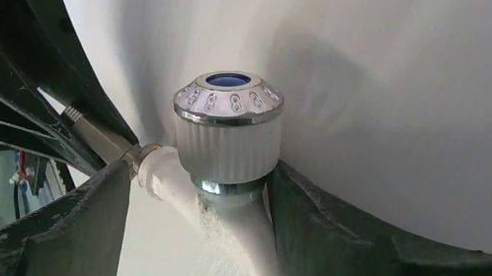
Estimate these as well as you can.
How far is it from the fingertips to the ribbed knob seen at 227,109?
=> 4.1cm
